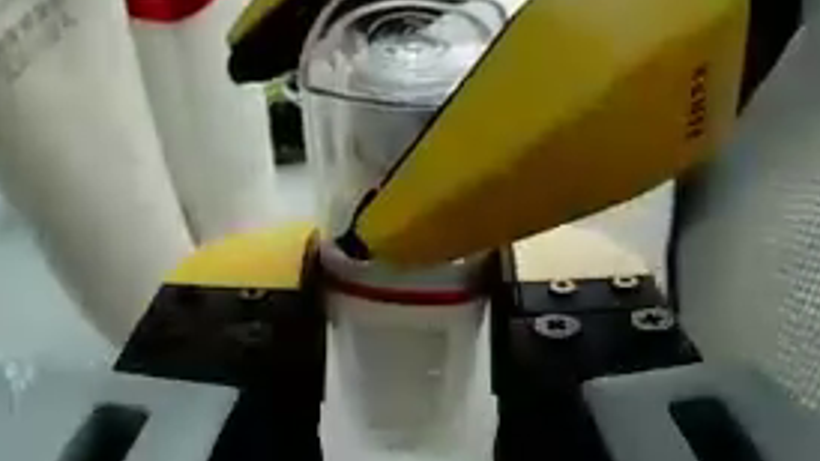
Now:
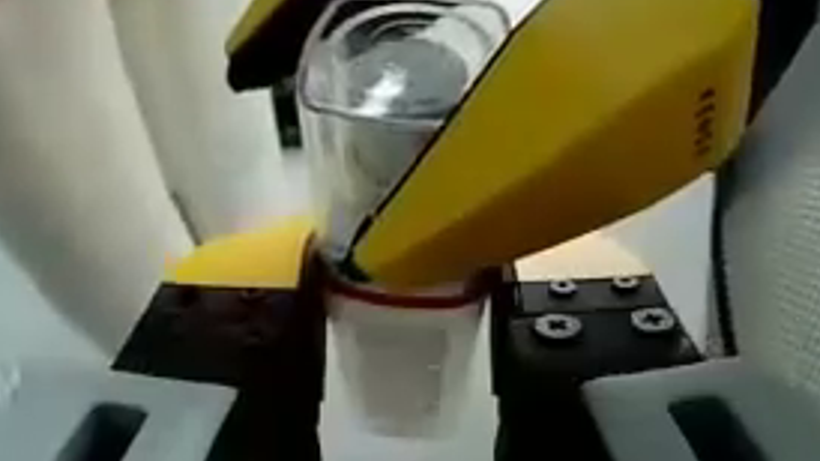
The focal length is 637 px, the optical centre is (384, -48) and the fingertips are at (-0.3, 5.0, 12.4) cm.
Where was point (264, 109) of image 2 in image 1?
[263, 134]
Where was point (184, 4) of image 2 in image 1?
[197, 46]
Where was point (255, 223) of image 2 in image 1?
[256, 224]
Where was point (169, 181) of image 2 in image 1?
[179, 194]
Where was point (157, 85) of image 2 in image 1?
[172, 115]
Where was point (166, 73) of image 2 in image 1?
[180, 105]
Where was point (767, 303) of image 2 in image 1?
[730, 320]
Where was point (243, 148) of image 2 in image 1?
[244, 166]
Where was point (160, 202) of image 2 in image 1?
[171, 212]
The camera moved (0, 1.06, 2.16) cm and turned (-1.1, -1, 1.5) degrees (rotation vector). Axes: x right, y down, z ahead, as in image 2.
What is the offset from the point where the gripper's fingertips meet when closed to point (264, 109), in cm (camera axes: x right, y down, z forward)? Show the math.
In image 1: (263, 134)
Lens distortion: too large to triangulate
Depth by eye ≈ 17.8 cm
Right of the camera ≈ -3.5 cm
Down from the camera ≈ 4.5 cm
Offset = (right, down, depth) - fingertips = (-3.5, 4.5, 17.8) - (-0.3, 5.0, 12.4) = (-3.2, -0.5, 5.4) cm
Between the fingers? no
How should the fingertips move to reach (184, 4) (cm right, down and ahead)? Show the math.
In image 1: (197, 46)
Lens distortion: small
Corrected for the turn = (197, 46) rotated by (1.1, 1, -1.5) degrees = (212, 38)
Parallax in y = 38 - 4 = 34 px
Pixels from centre = 38 - (-48) = 86 px
Depth = (focal length × move down - pixels from centre × move ahead) / parallax = (637 × 1.06 - 86 × 2.16) / 34 = (675.22 - 185.76) / 34 = 489.46 / 34 = 14.4 cm
Right of the camera ≈ -4.7 cm
Down from the camera ≈ 1.2 cm
Offset = (right, down, depth) - fingertips = (-4.7, 1.2, 14.4) - (-0.3, 5.0, 12.4) = (-4.4, -3.8, 2.0) cm
Between the fingers? no
